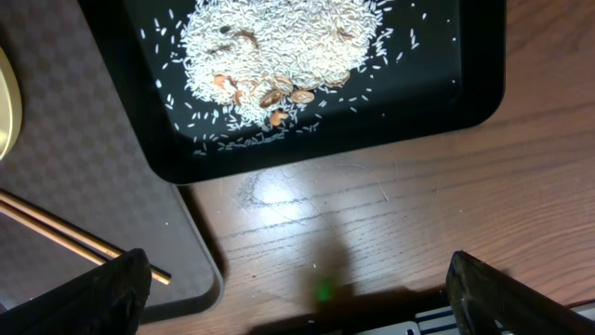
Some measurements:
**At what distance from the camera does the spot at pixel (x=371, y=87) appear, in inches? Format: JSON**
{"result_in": 10}

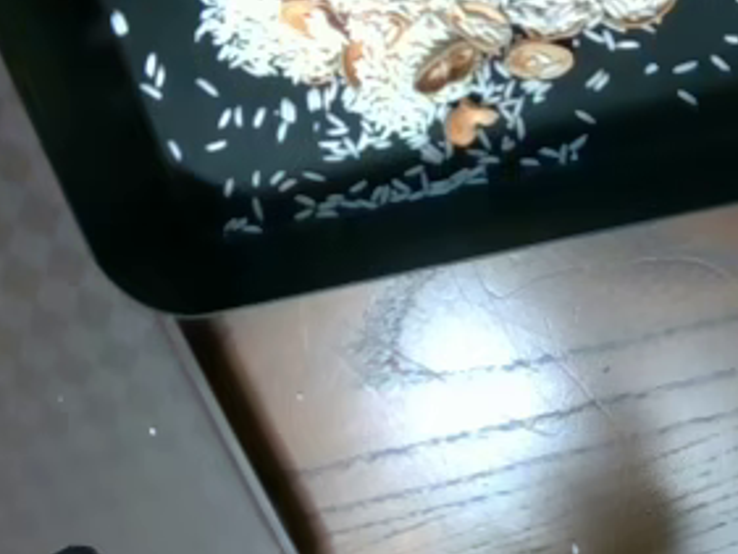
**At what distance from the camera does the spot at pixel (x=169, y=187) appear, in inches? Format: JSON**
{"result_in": 11}

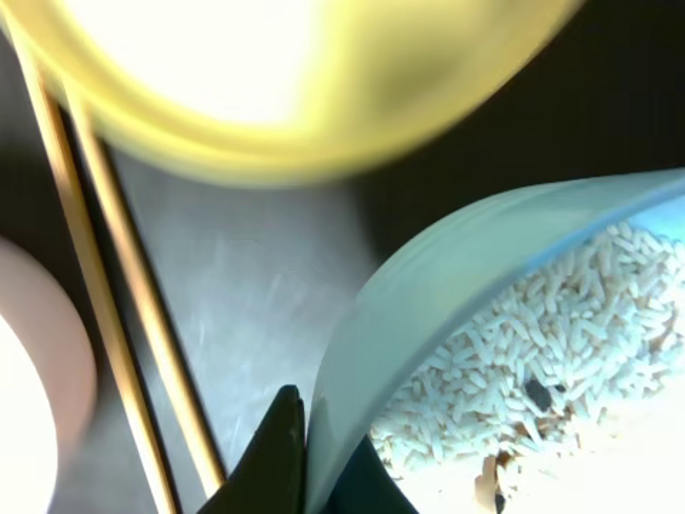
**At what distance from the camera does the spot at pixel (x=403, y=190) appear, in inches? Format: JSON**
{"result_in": 6}

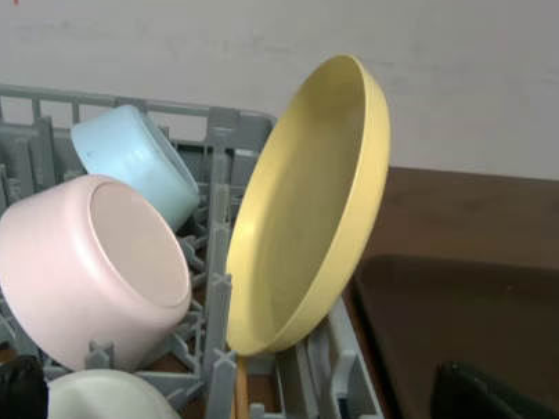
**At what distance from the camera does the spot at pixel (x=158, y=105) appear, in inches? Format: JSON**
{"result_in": 18}

